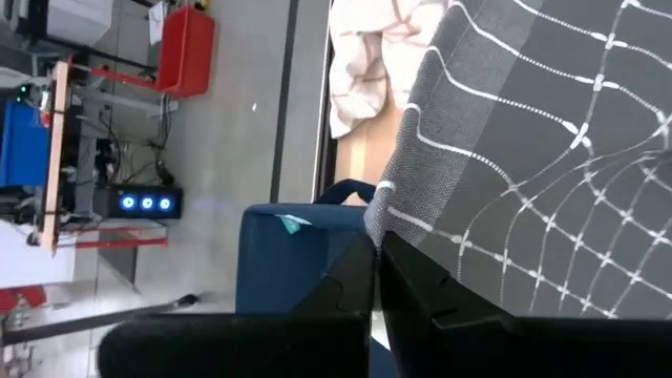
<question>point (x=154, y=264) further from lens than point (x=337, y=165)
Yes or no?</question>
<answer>Yes.</answer>
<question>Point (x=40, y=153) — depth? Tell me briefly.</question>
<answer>2.34 metres.</answer>
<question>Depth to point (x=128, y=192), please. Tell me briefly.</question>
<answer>About 2.42 metres.</answer>
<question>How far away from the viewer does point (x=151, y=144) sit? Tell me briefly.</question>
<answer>It's 3.07 metres away.</answer>
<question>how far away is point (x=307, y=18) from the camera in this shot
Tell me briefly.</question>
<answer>The depth is 1.76 metres.</answer>
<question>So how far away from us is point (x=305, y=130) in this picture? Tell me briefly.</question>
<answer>That's 1.70 metres.</answer>
